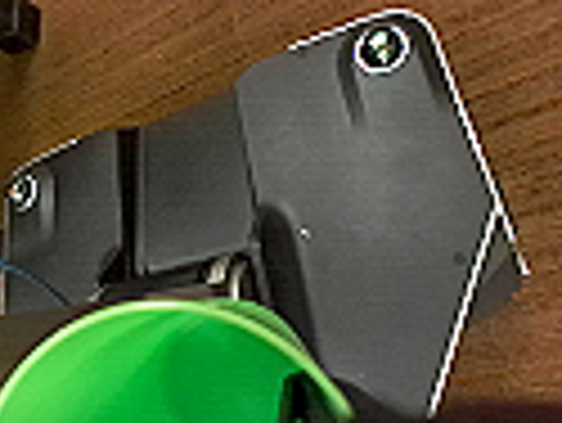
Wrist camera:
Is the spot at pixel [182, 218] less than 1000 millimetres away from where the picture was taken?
Yes

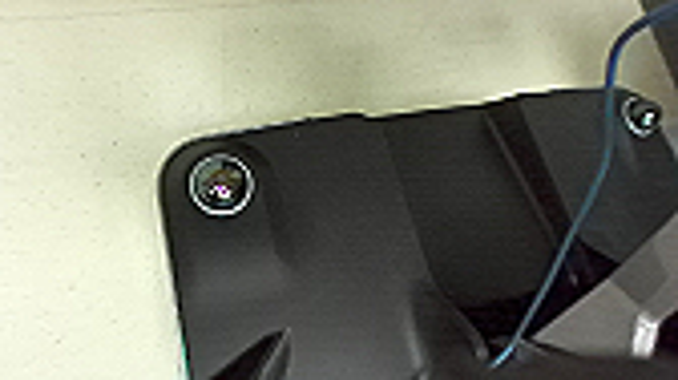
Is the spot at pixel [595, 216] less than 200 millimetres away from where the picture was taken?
No

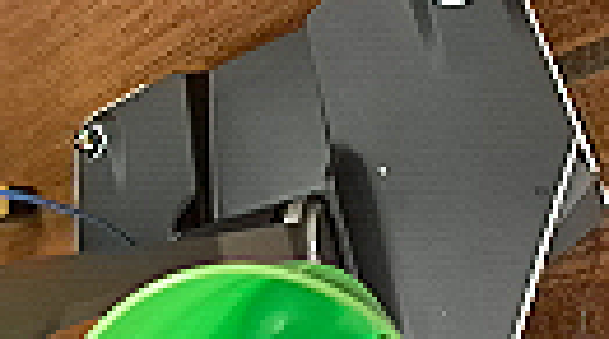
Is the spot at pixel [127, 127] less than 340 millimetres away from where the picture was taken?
No

